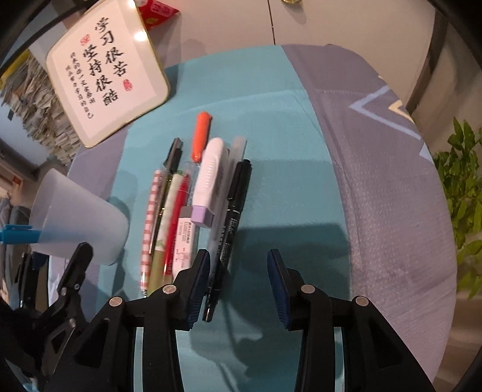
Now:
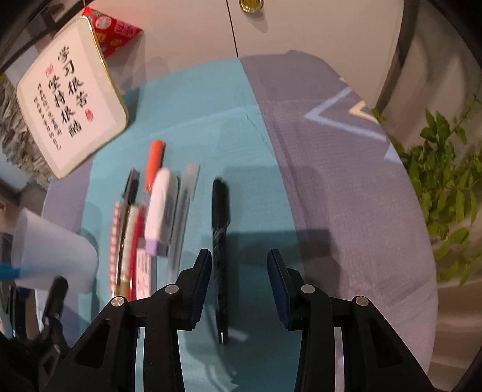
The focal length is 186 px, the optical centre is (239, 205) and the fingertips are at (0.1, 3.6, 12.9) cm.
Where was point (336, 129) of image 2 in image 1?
[378, 123]
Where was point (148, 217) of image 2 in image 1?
[196, 184]
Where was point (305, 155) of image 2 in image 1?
[351, 142]
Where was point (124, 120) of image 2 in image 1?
[165, 92]
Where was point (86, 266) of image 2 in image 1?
[114, 235]
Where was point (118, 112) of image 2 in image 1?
[159, 84]
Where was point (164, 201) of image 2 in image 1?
[216, 169]
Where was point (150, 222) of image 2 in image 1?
[199, 190]
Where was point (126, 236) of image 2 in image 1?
[167, 204]
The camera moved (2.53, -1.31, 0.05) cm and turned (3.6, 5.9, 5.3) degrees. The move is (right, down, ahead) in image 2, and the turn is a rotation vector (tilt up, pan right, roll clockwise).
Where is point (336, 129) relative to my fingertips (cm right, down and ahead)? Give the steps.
Same point in image 1: (378, 123)
Lens distortion: too large to triangulate
Depth by eye ≈ 17.3 cm
Right of the camera ≈ 10.7 cm
Down from the camera ≈ -8.4 cm
From the fingertips = (right, down, depth) - fingertips = (10.7, -8.4, 17.3) - (0.1, 3.6, 12.9) = (10.6, -12.0, 4.4) cm
Would closing now pinch that exact spot? no
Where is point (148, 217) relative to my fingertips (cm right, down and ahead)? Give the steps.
Same point in image 1: (196, 184)
Lens distortion: too large to triangulate
Depth by eye ≈ 13.9 cm
Right of the camera ≈ -7.4 cm
Down from the camera ≈ 0.9 cm
From the fingertips = (right, down, depth) - fingertips = (-7.4, 0.9, 13.9) - (0.1, 3.6, 12.9) = (-7.5, -2.7, 1.0) cm
Would closing now pinch that exact spot? no
